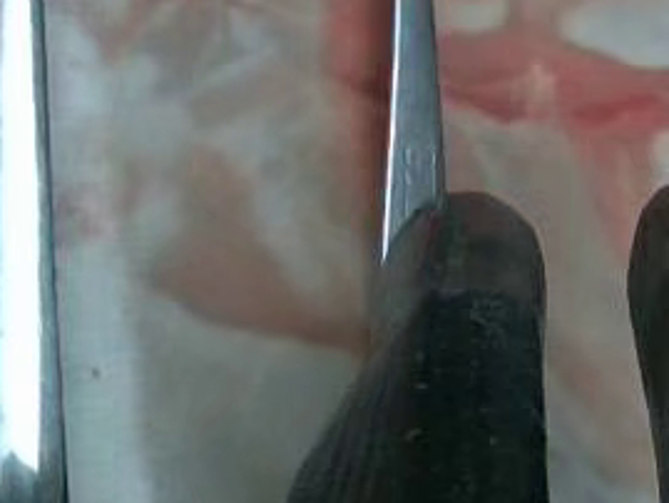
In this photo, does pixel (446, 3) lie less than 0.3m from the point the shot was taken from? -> yes
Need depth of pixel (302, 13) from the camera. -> Maybe 14.5cm.
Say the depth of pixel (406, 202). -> 13.6cm.
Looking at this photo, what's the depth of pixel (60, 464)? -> The camera is 11.5cm from pixel (60, 464).
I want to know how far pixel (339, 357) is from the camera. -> 12.9cm or so.
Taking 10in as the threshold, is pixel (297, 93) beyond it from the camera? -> no
